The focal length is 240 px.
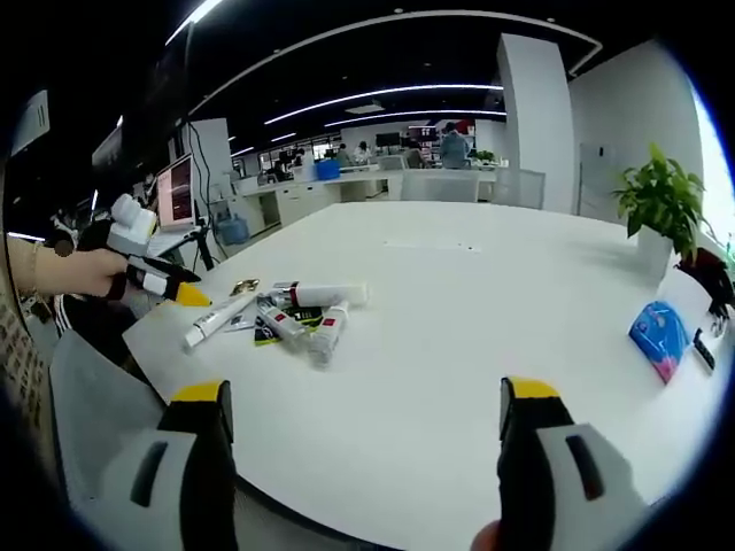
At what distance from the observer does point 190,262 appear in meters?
1.750

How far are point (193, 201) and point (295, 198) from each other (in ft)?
7.825

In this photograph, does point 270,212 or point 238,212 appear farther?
point 270,212

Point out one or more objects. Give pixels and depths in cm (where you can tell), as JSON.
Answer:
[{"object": "blue packet", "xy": [654, 338]}, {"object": "potted plant", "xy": [660, 212]}, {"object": "grey sleeve", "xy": [86, 403]}, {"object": "monitor", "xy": [178, 195], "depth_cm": 57.9}]

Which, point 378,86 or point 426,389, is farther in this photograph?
point 378,86

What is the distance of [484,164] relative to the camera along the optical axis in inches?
161.31

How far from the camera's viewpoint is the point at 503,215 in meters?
0.807

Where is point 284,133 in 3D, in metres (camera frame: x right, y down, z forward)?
(-2.053, -3.573, 5.119)

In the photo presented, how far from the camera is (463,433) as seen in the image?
0.181 metres

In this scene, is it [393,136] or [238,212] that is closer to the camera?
[238,212]

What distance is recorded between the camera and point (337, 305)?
0.361 m

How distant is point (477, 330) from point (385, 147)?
5.573m

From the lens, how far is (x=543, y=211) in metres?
0.844

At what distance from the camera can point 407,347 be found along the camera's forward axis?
0.302m

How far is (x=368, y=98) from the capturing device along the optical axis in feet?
14.650

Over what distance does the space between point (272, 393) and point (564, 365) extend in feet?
1.205

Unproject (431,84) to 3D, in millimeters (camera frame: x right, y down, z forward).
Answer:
(1239, -3593, 3380)

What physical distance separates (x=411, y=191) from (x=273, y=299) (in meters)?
1.037
